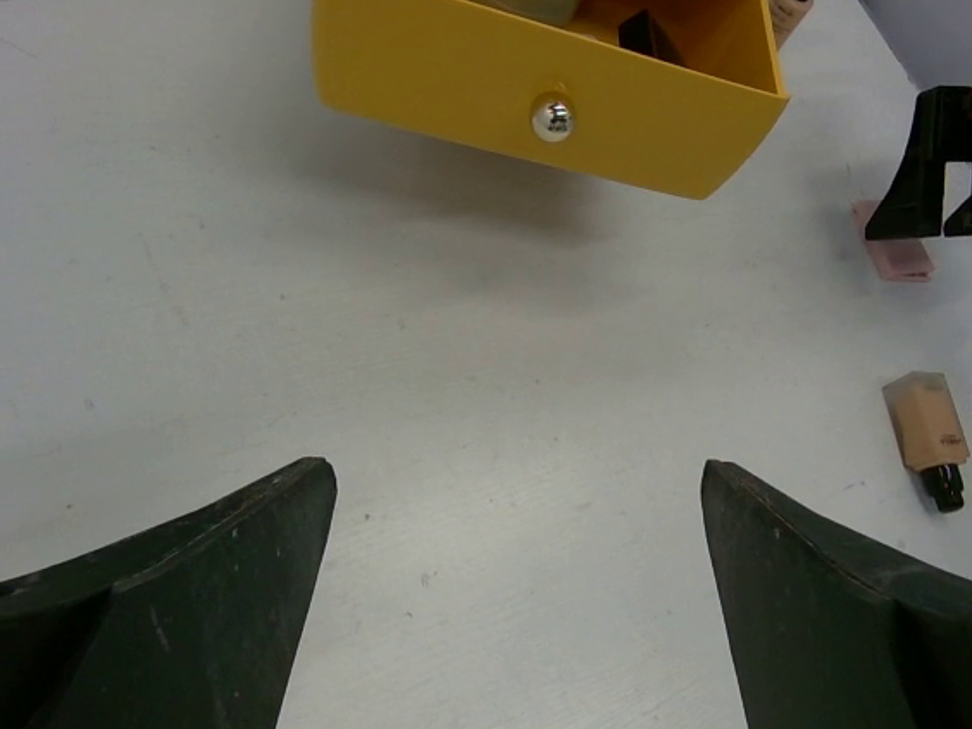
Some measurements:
To bring the tool in line with the tan bottle near (921, 405), nudge it right.
Measured along the approach axis, the fingertips are short of the yellow drawer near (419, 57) by 23 cm.
With the gripper as reference, the silver knob sits to the right.
The picture puts the silver knob at a depth of 32 cm.
